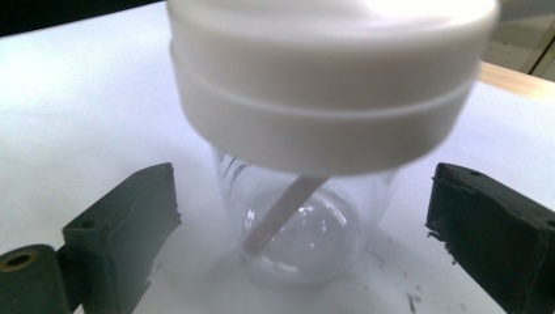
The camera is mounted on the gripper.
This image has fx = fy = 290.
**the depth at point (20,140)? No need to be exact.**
20 cm

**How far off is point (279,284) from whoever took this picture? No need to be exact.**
13 cm

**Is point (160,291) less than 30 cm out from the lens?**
Yes

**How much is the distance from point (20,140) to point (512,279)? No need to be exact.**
28 cm

